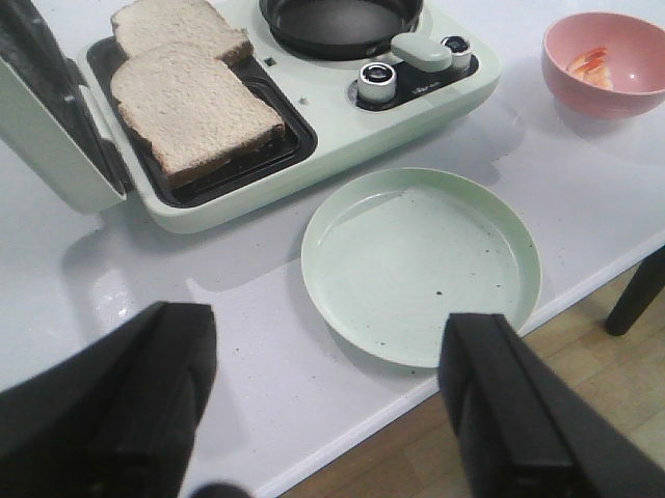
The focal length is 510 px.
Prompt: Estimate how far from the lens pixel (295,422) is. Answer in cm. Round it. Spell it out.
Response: Thirty-five centimetres.

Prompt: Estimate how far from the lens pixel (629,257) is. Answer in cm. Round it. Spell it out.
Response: Forty-two centimetres.

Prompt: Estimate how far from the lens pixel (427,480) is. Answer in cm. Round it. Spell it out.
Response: One hundred two centimetres.

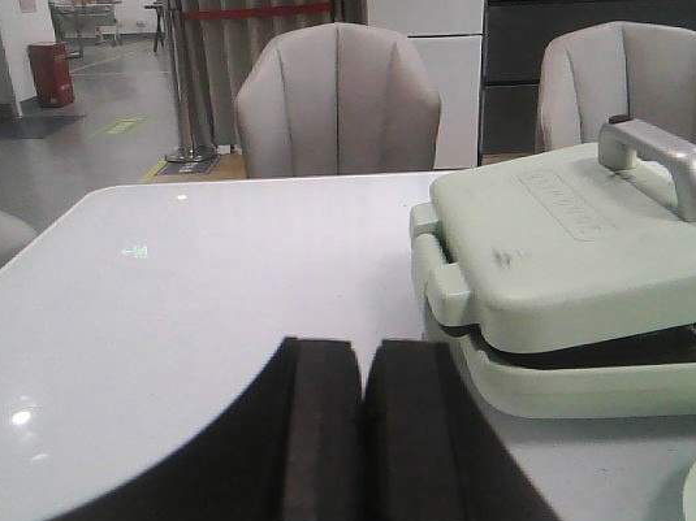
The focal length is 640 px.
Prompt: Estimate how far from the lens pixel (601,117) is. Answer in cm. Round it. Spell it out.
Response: One hundred thirty-four centimetres.

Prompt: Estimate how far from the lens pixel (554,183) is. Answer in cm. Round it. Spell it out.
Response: Forty-eight centimetres.

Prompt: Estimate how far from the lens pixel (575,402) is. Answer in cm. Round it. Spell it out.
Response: Thirty-six centimetres.

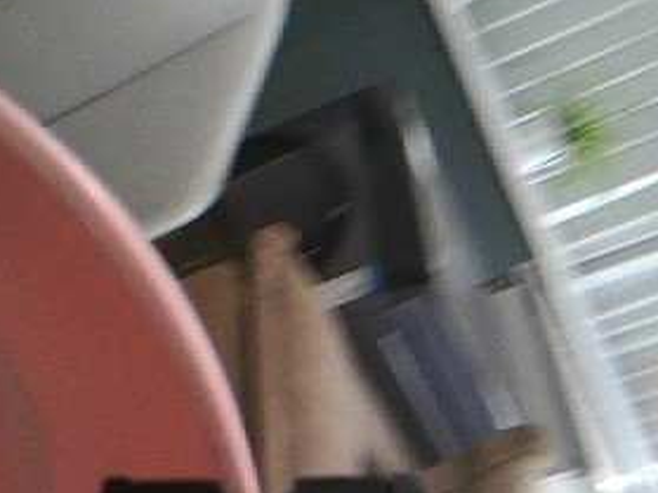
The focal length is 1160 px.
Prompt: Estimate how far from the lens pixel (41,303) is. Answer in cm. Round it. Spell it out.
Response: Fourteen centimetres.

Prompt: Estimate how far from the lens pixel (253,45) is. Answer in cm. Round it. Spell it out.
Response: One hundred nine centimetres.

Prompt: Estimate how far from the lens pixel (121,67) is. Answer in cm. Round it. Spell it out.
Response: One hundred seven centimetres.

